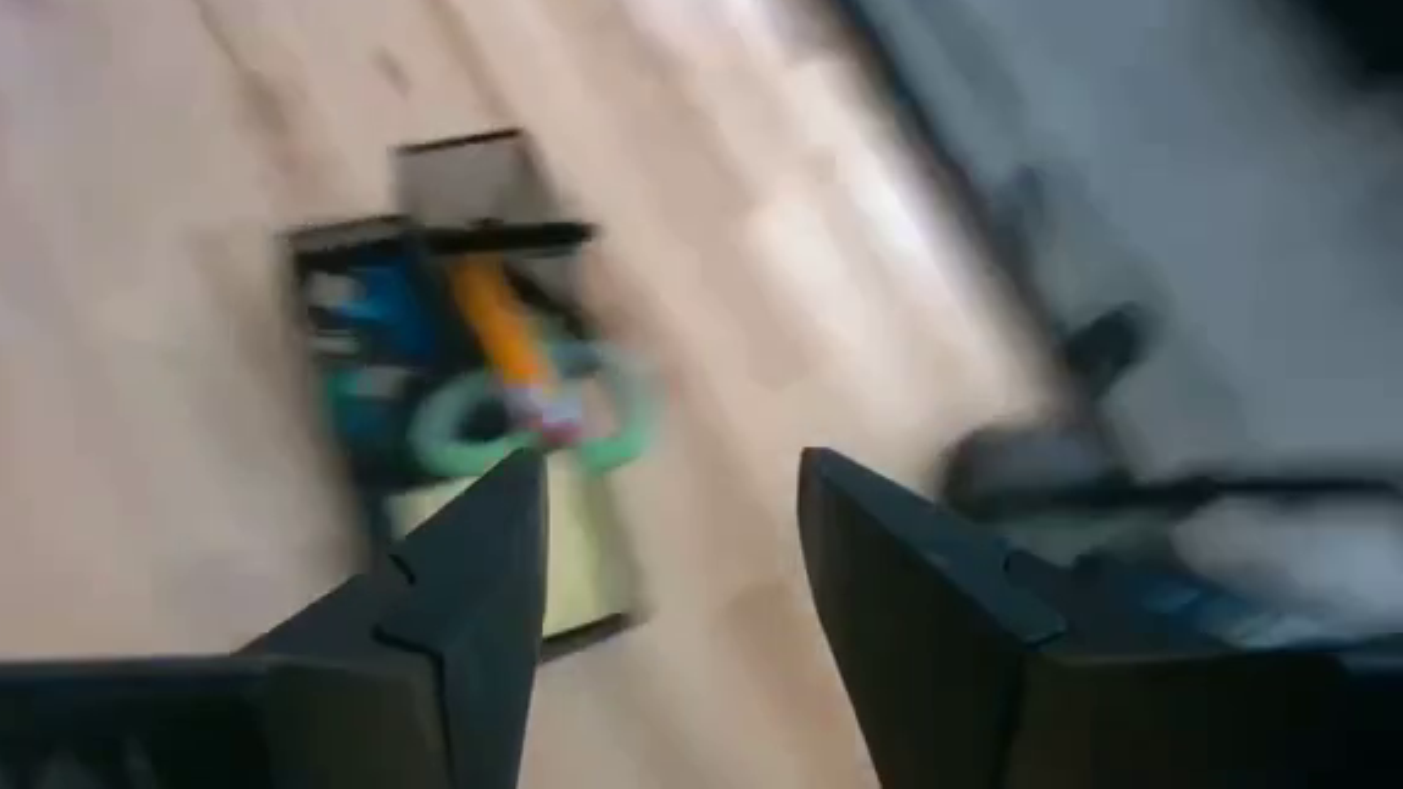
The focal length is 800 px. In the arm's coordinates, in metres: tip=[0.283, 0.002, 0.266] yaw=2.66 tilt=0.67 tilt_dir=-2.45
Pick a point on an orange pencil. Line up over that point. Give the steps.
Orange pencil: at (492, 328)
Going straight down, the gripper lands at: (459, 527)
Gap right in the image ≈ -0.004 m
Gap up in the image ≈ 0.068 m
Image right, in the arm's axes = (cos(yaw), sin(yaw)) = (cos(2.66), sin(2.66)) = (-0.886, 0.463)
Image up, in the arm's axes = (-sin(yaw), cos(yaw)) = (-0.463, -0.886)
Move = gap right × image right + gap up × image up = -0.004 × (-0.886, 0.463) + 0.068 × (-0.463, -0.886) = (-0.028, -0.062) m
Goal = tip + move = (0.283, 0.002) + (-0.028, -0.062) = (0.255, -0.060) m
Distance to move = √((-0.028)² + (-0.062)²) = 0.068 m
Lined up already (within 0.02 m)? 0.068 ≥ 0.02, so no
